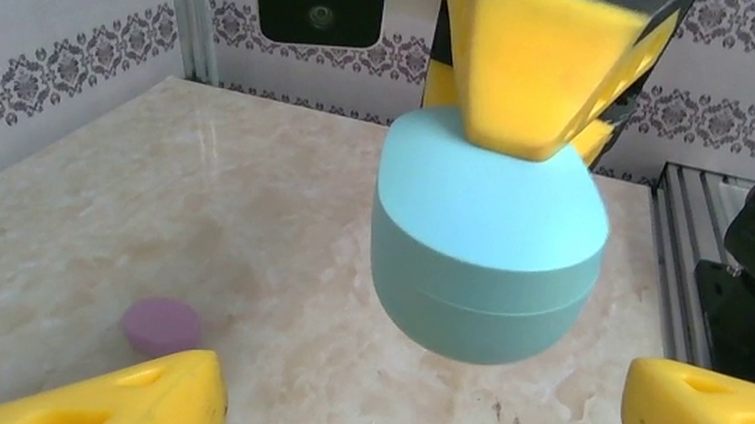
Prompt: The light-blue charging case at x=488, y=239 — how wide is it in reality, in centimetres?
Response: 3.7 centimetres

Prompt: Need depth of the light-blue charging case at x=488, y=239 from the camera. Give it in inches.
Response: 3.2 inches

